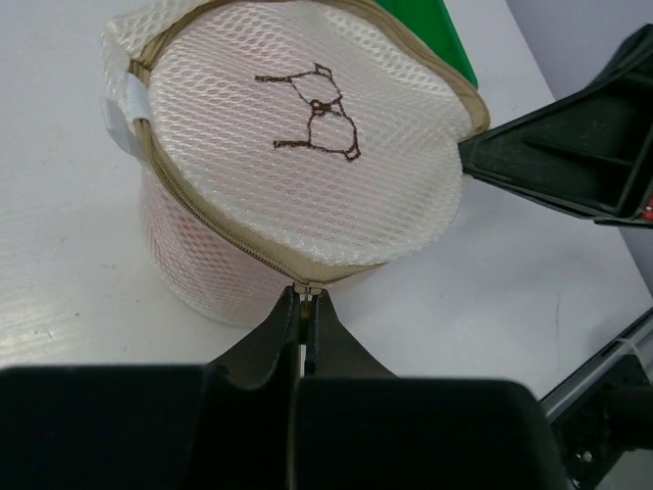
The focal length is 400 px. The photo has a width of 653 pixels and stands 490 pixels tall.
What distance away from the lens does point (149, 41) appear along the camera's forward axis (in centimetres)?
14.7

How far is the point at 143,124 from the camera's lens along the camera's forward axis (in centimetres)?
13.8

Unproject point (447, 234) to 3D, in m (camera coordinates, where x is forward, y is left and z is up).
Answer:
(0.417, -0.128, 0.014)

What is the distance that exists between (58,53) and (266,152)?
24.0 cm

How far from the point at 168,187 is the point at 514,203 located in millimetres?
455

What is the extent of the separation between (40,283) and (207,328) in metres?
0.104

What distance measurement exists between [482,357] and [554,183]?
0.786 ft

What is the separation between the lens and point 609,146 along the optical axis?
0.192 m

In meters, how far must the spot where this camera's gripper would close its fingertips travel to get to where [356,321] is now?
0.193

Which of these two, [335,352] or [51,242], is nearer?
[335,352]

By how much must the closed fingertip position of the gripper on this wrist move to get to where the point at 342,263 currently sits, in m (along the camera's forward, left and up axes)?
(0.005, -0.013, 0.011)

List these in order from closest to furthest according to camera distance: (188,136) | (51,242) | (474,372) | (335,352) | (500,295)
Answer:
(335,352) < (188,136) < (51,242) < (474,372) < (500,295)

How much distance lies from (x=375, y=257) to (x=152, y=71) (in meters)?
0.111

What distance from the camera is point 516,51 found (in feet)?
2.034

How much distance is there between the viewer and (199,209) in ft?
0.467

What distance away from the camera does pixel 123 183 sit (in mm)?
280

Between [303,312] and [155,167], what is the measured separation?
75 millimetres

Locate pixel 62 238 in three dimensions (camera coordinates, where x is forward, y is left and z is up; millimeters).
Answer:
(252, 167, 6)

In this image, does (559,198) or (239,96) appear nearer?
(239,96)

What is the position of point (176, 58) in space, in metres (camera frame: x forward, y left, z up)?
(0.151, 0.057, 0.072)

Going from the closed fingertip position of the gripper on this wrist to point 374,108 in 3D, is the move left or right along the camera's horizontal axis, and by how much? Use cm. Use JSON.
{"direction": "right", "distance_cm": 2.9}

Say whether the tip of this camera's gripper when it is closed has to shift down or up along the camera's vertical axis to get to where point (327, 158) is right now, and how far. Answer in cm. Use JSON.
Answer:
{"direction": "up", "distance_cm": 5.4}

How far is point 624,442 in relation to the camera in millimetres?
415

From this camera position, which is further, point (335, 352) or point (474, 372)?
point (474, 372)

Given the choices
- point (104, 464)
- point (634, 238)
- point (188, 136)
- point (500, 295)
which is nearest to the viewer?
point (104, 464)

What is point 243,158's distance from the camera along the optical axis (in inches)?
5.84

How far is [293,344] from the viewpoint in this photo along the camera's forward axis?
9.2cm
